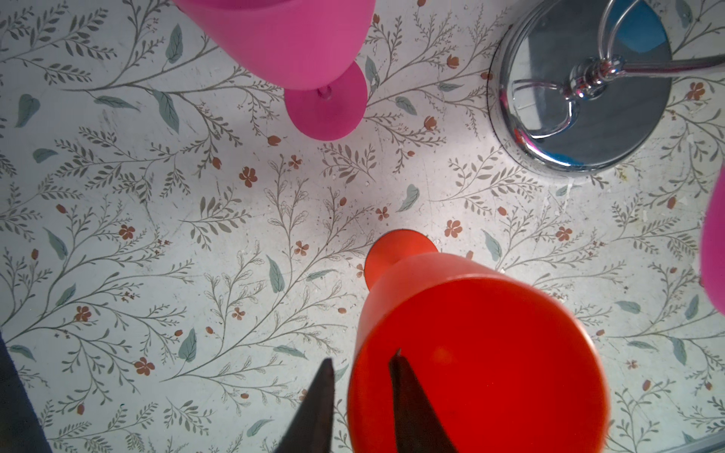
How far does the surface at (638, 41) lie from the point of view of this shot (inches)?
~8.2 in
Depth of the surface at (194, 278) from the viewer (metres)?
~0.246 m
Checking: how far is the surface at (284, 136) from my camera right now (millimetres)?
~234 mm
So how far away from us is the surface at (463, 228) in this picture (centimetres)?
~24.1 cm
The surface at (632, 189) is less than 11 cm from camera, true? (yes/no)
no
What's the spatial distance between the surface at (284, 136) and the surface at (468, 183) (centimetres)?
~17.6 cm
